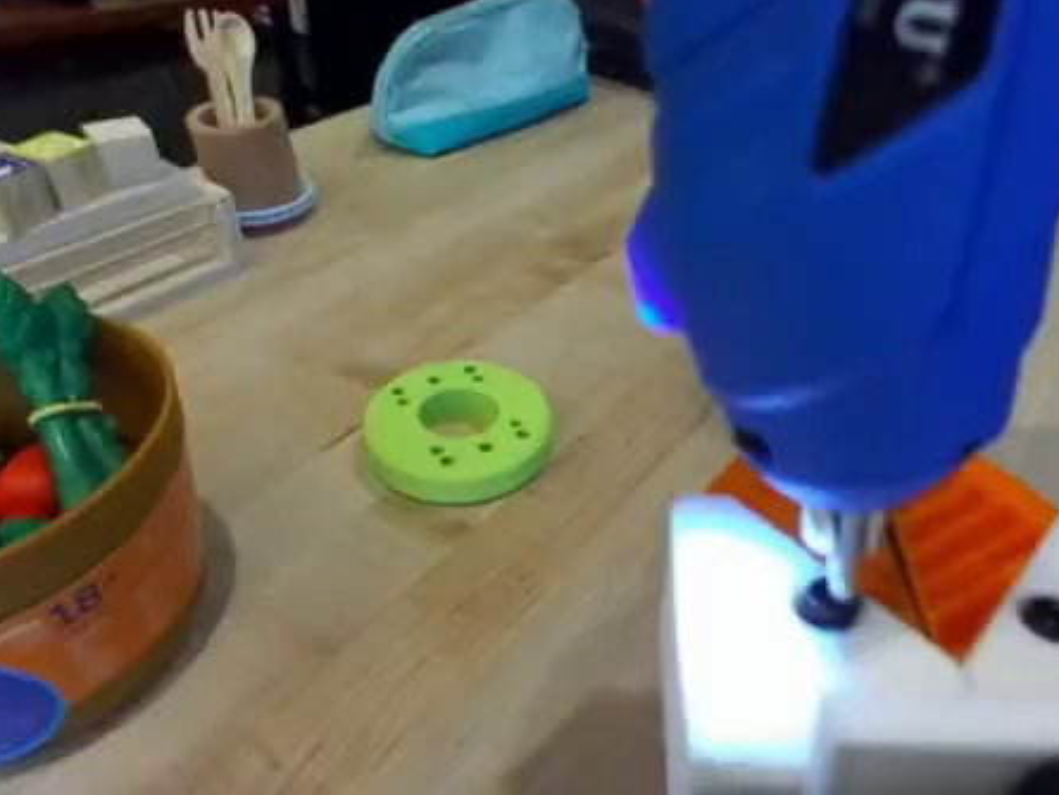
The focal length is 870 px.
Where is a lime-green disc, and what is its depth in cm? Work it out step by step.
Pixel: (458, 417)
Endpoints: (362, 432), (550, 432)
Size in the image = 550 - 362 = 188 px
Actual size ≈ 8.6 cm
Distance = focal length · actual size / size in the image = 870 · 8.6 / 188 = 39.8 cm
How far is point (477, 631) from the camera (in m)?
0.339
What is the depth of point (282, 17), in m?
2.595
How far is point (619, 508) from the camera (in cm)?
39.8
